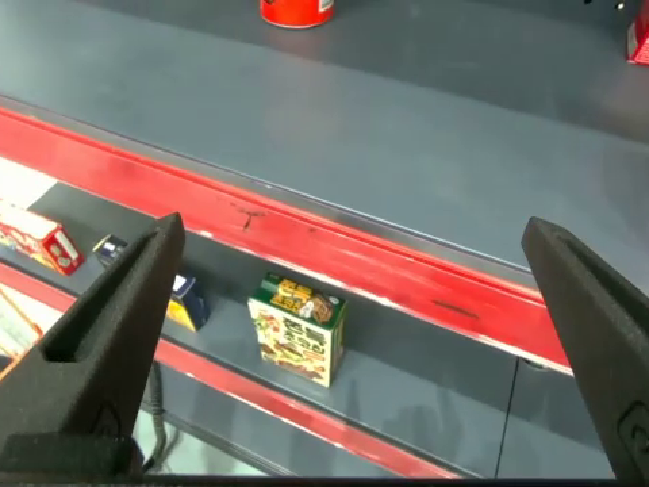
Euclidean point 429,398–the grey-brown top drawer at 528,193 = Grey-brown top drawer not found
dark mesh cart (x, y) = No dark mesh cart in this image
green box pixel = 298,326
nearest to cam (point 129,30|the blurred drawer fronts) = No blurred drawer fronts in view
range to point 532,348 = 10 in
